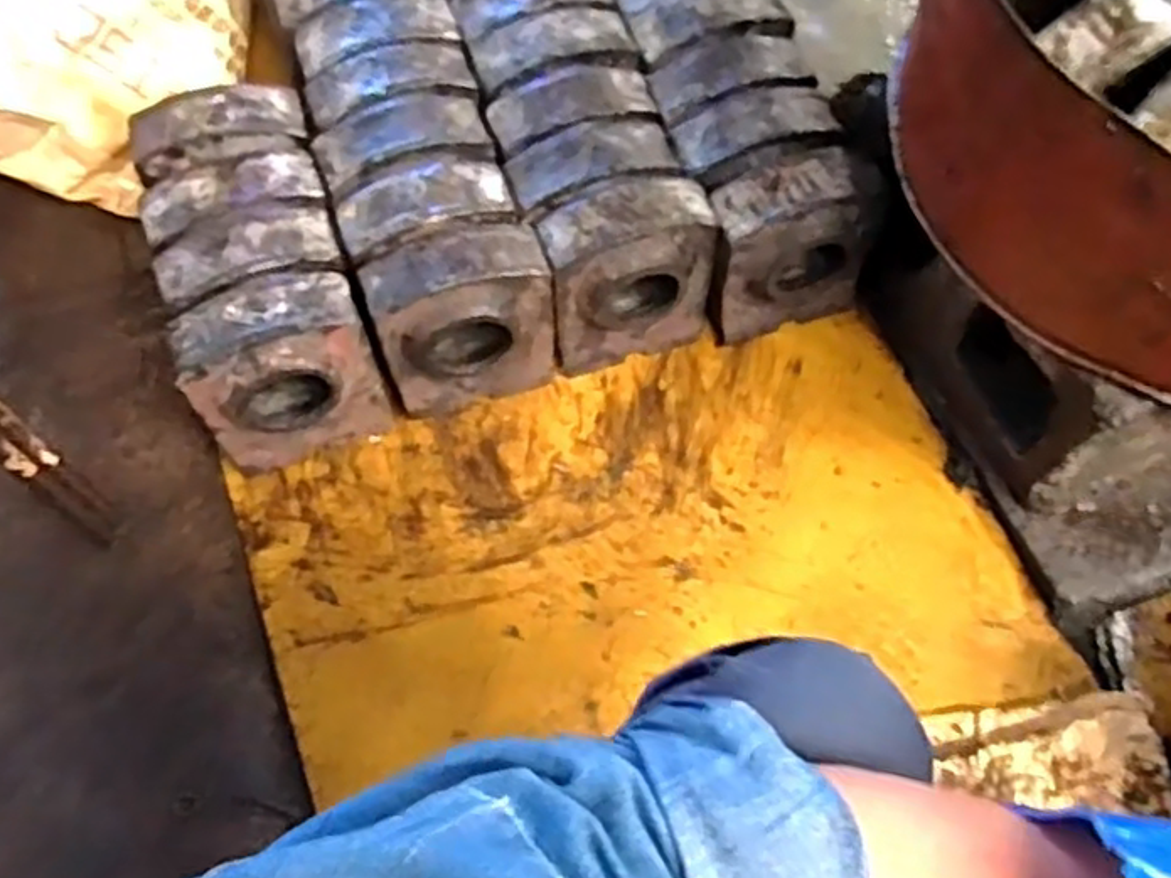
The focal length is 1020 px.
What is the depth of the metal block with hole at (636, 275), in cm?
94.5
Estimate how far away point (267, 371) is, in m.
0.854
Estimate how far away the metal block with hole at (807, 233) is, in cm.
96.2
